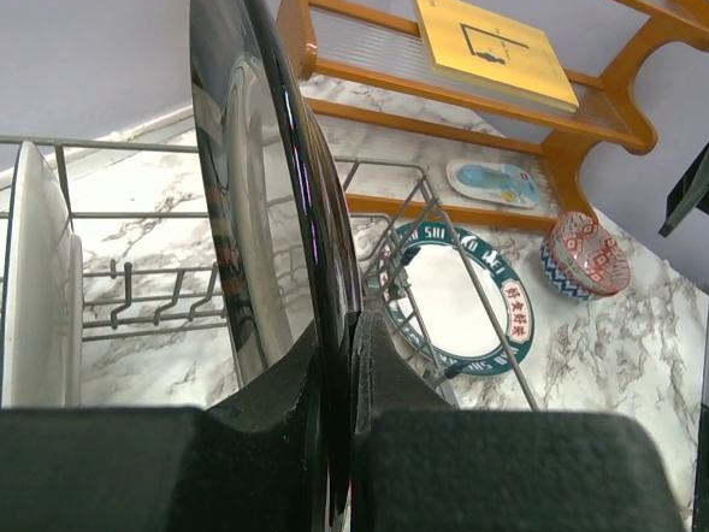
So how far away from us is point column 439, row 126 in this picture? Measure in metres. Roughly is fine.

0.71

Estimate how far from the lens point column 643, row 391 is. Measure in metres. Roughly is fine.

0.57

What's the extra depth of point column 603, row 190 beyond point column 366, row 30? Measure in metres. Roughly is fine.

0.29

